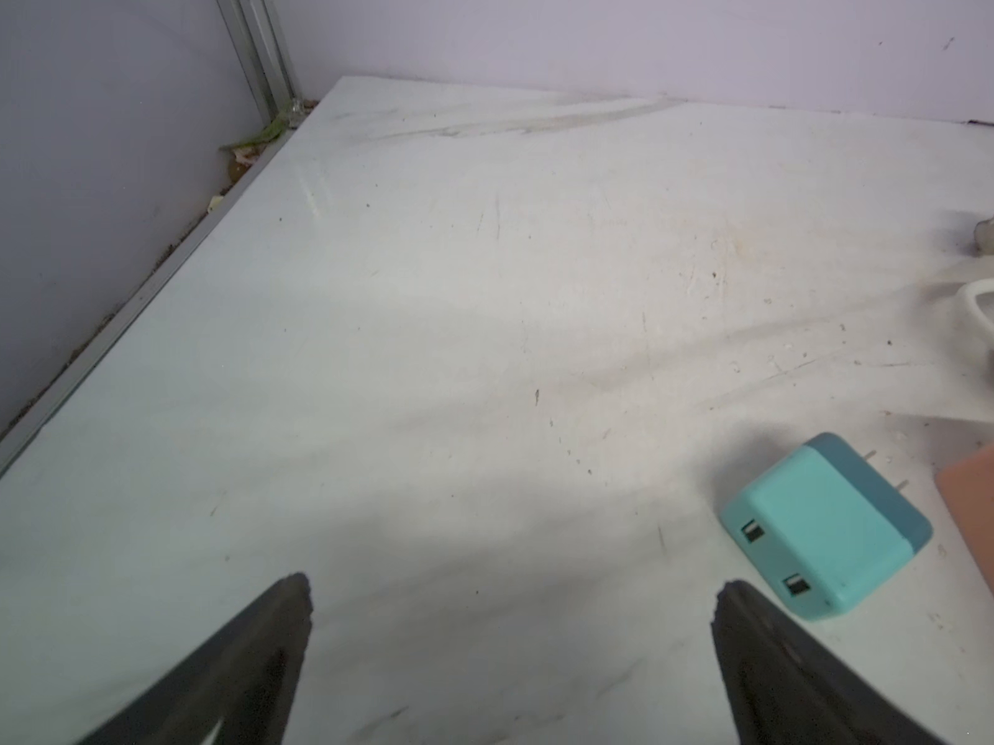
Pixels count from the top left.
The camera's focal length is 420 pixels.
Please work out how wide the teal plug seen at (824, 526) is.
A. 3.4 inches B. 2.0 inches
B. 2.0 inches
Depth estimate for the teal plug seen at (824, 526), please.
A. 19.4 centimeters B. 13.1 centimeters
B. 13.1 centimeters
